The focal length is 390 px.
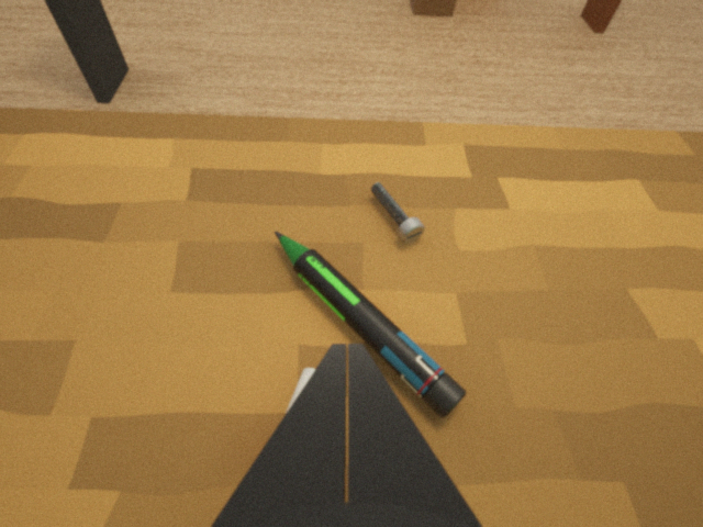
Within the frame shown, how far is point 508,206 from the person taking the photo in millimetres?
253

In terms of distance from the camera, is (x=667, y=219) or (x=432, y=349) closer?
(x=432, y=349)

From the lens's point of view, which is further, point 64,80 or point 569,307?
point 64,80

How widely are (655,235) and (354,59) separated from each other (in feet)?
6.217

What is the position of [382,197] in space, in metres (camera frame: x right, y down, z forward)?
(0.019, -0.040, 0.237)

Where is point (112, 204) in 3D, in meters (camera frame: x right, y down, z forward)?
(-0.143, -0.035, 0.235)

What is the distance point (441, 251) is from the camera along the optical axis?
0.229 meters

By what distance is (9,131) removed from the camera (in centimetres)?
26.8

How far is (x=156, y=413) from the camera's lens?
0.553ft

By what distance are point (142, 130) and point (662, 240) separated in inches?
13.88

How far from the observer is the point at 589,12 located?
2227 millimetres

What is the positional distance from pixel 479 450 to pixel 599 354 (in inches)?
3.28

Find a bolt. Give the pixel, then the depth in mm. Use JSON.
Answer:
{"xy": [408, 225], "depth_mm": 220}

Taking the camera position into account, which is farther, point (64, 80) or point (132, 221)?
point (64, 80)

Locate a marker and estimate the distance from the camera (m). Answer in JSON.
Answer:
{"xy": [376, 328], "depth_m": 0.180}

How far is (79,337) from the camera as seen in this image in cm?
18.6

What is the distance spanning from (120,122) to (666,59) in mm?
2718

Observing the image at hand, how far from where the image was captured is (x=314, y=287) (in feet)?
0.648

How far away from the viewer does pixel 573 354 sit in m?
0.196
